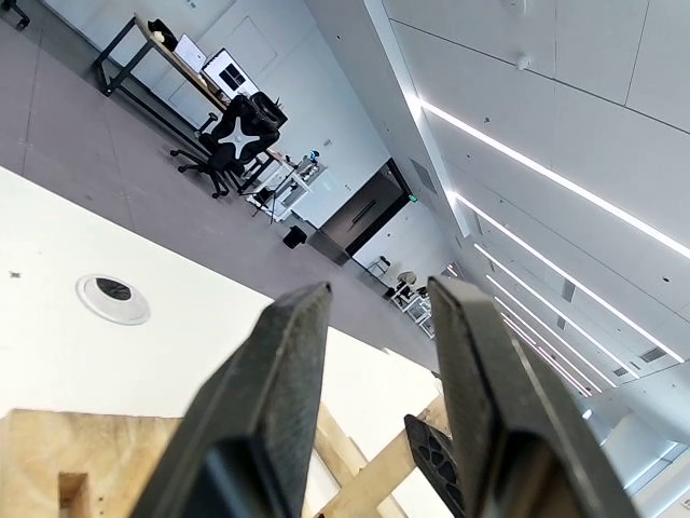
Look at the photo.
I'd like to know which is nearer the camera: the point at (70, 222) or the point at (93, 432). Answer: The point at (93, 432)
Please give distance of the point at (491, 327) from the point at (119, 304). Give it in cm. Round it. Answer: 35cm
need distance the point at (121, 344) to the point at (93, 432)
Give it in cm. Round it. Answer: 12cm
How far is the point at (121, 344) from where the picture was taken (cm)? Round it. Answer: 28cm
